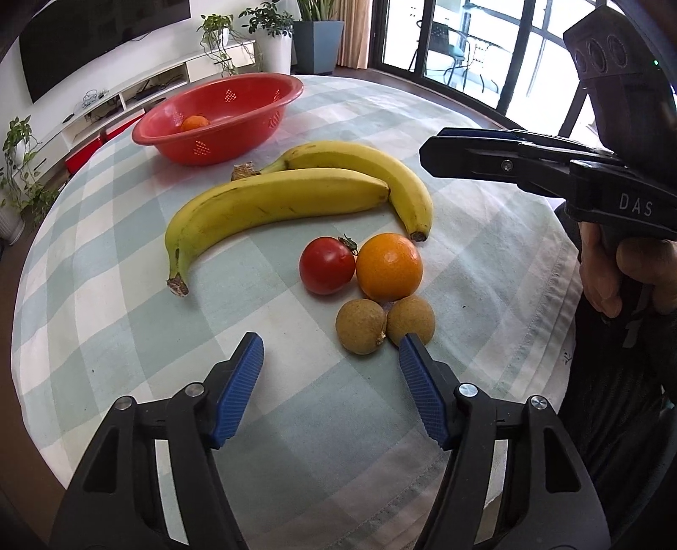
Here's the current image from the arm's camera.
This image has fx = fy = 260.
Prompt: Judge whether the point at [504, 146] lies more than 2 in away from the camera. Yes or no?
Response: yes

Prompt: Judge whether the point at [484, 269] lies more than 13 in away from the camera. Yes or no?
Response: no

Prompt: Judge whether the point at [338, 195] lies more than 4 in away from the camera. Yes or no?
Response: yes

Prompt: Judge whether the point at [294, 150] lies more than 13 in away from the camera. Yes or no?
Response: no

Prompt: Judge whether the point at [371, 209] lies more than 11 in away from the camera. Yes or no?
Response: no

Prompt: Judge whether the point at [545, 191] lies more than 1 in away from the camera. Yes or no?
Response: yes

